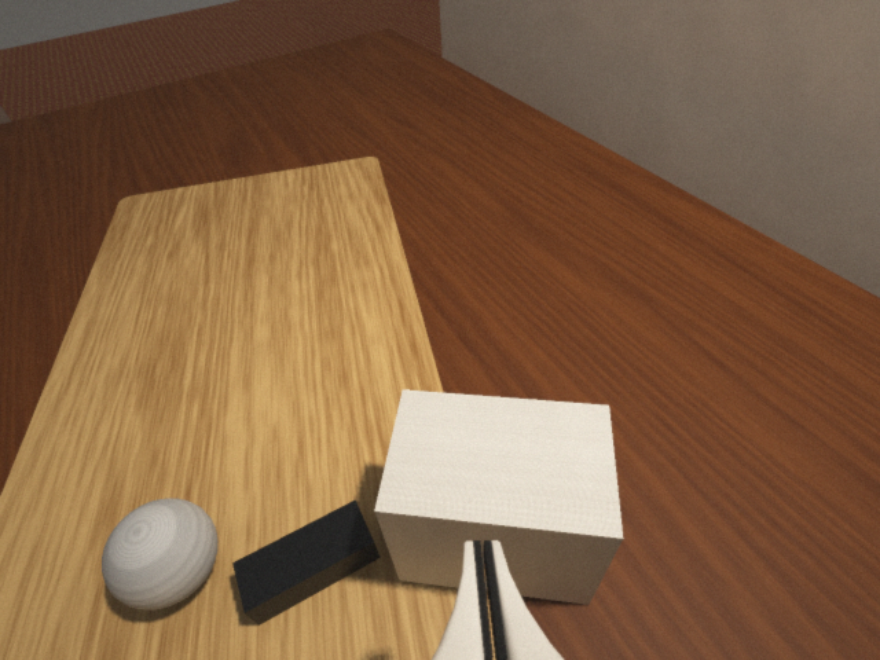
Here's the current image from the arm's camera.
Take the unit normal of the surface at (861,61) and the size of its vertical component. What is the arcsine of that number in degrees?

0 degrees

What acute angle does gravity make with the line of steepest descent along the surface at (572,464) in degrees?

90 degrees

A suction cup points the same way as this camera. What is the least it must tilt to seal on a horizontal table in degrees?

43 degrees

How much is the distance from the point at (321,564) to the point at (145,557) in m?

0.066 m

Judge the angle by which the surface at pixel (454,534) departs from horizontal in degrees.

90 degrees

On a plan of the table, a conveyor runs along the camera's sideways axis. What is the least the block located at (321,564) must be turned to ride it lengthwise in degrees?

28 degrees

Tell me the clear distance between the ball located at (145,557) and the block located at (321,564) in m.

0.009 m

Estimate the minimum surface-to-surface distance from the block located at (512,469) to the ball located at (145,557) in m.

0.077 m

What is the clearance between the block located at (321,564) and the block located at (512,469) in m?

0.010 m

